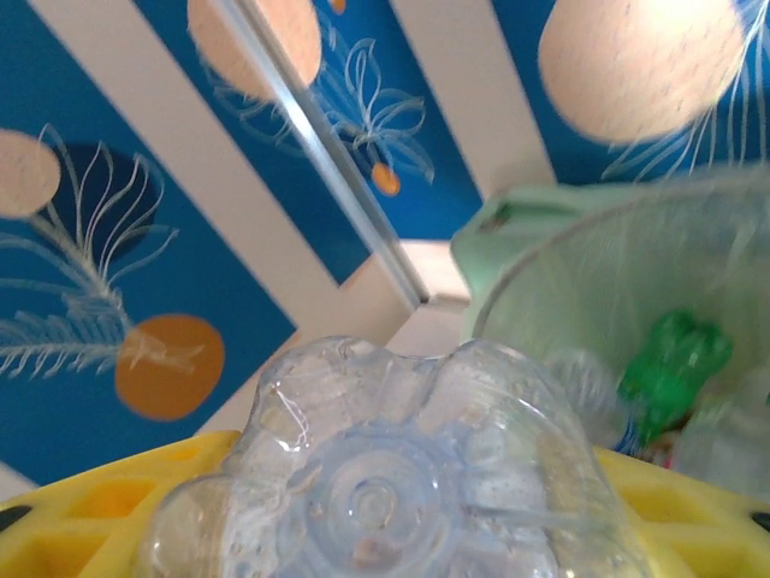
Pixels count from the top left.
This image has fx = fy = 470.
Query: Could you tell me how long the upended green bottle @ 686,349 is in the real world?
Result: approximately 4 in
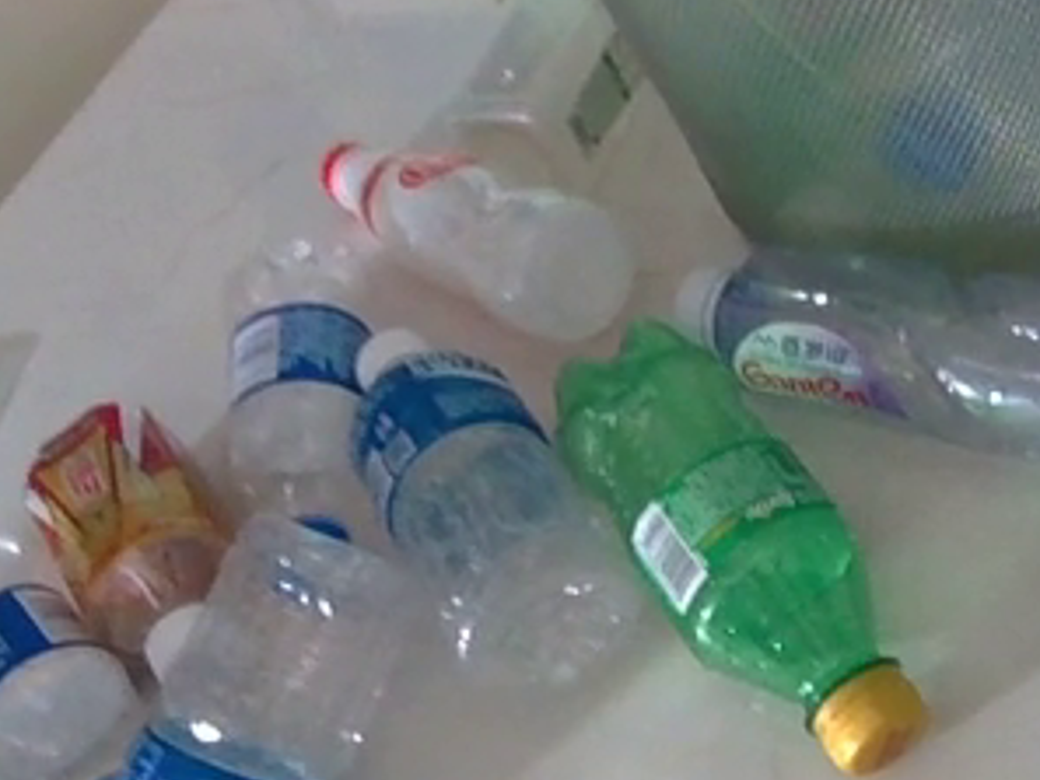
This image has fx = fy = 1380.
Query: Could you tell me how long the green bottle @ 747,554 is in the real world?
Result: approximately 6 in
